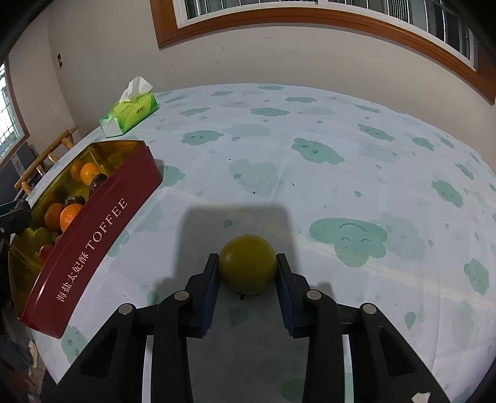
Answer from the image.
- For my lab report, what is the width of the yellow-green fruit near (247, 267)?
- Around 3.3 centimeters, I'd say.
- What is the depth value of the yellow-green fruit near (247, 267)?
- About 9.7 centimeters from the camera.
